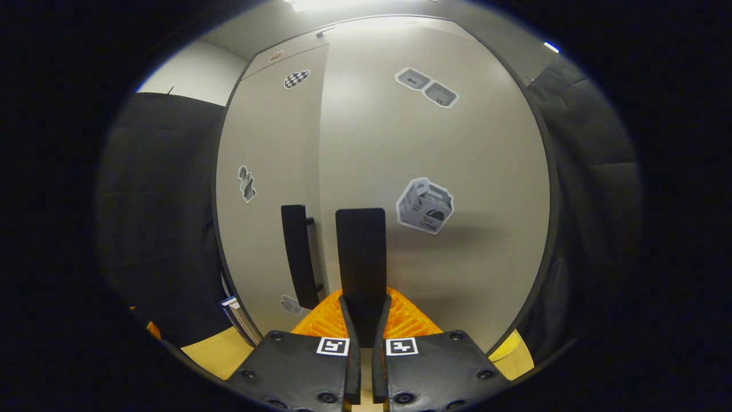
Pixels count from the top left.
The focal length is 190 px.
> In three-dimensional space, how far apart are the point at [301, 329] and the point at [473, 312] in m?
0.172
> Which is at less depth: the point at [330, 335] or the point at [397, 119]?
point at [330, 335]
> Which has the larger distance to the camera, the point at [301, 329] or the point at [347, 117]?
point at [347, 117]
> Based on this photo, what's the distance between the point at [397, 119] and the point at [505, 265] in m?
0.183
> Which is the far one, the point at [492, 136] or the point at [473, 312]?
point at [473, 312]
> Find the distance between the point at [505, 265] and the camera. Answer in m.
0.132
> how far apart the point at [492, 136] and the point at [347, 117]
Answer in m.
0.133
